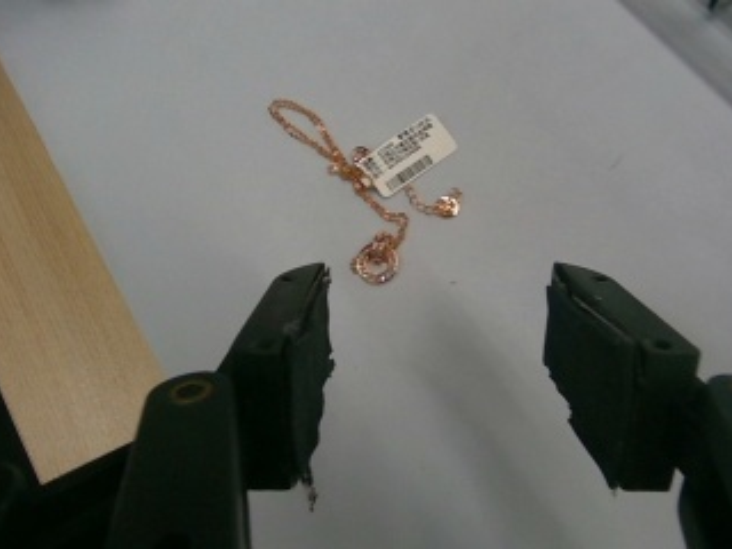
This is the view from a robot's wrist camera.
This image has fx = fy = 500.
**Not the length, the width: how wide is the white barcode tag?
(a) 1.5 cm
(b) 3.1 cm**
(a) 1.5 cm

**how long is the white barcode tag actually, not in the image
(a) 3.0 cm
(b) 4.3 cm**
(a) 3.0 cm

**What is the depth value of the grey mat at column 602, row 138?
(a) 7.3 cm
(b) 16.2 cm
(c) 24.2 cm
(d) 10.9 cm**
(b) 16.2 cm

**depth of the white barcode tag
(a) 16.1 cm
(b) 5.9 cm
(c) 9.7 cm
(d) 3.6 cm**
(a) 16.1 cm

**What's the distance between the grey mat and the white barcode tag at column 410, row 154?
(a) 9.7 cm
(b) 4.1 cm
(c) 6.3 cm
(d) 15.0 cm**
(c) 6.3 cm

